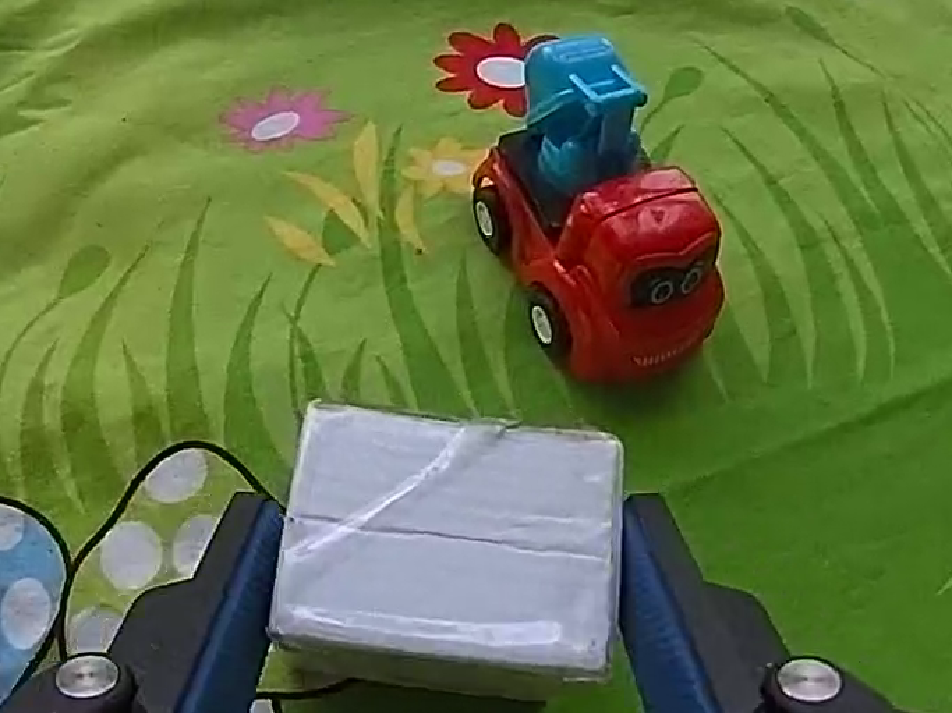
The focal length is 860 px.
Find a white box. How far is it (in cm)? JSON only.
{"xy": [452, 567], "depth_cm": 10.4}
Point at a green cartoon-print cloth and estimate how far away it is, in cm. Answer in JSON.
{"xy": [124, 219], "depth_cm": 17.2}
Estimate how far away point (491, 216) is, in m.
0.172
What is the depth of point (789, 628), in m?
0.142
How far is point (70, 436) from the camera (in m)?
0.144
